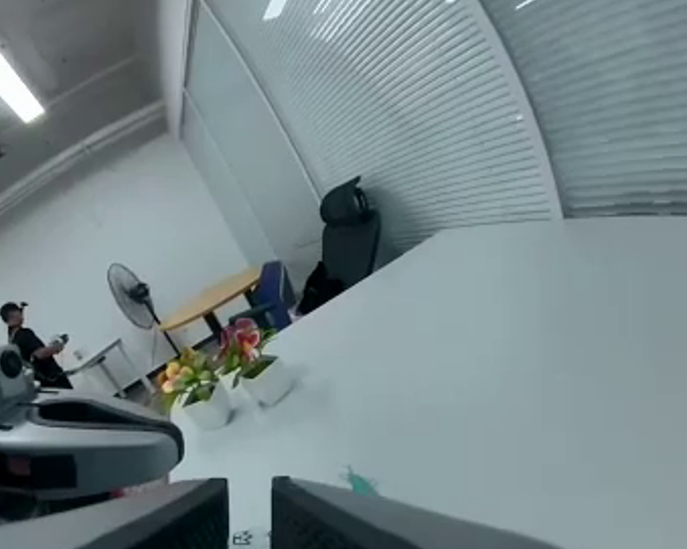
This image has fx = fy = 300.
Is the point at x=248, y=333 set back farther from the camera than the point at x=386, y=130?
no
Between the point at x=475, y=462 and the point at x=254, y=456, how much farther out is the latter? [centimetres] Answer in a sentence.
The camera's distance to the point at x=254, y=456 is greater than its distance to the point at x=475, y=462 by 10.6cm.
I'd like the distance from the camera to the point at x=138, y=387. [centimetres] Answer in a sentence.
The point at x=138, y=387 is at a depth of 282.1cm.
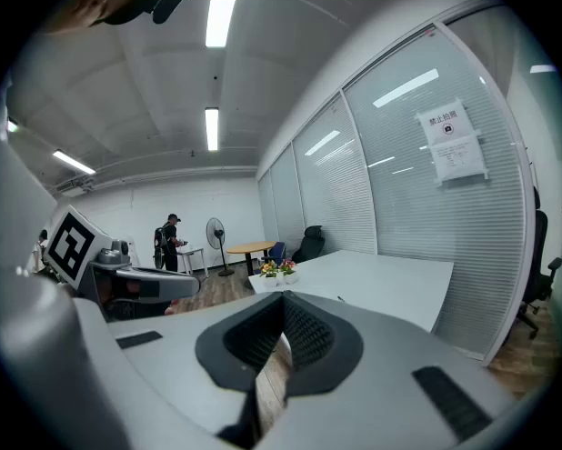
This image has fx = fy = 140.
Is the point at x=333, y=312 set back farther from the camera than the point at x=318, y=111?
no
I'd like the distance from the camera to the point at x=246, y=228. [centimetres] Answer in a sentence.
The point at x=246, y=228 is at a depth of 376.6cm.
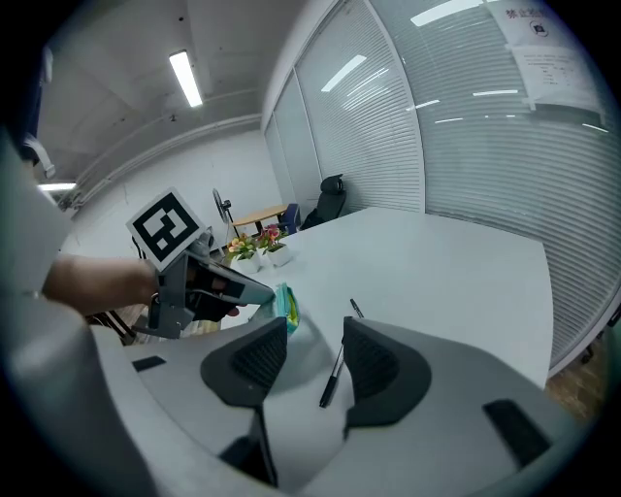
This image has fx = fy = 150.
Is the point at x=400, y=173 set back farther from the camera than the point at x=284, y=381?
yes
I'd like the distance from the camera to the point at x=302, y=329. [centimetres] Answer in a sentence.
The point at x=302, y=329 is at a depth of 27.7cm.
